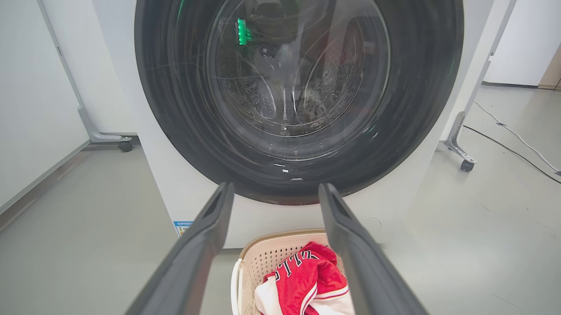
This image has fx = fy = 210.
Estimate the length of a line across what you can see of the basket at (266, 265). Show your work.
Real span ≈ 20.4 cm
Edges: (231, 301), (303, 230)
Apparent span = √((303 - 231)² + (301 - 230)²) = 101 px
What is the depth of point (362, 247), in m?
0.065
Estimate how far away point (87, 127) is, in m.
0.946
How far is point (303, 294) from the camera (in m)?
0.387
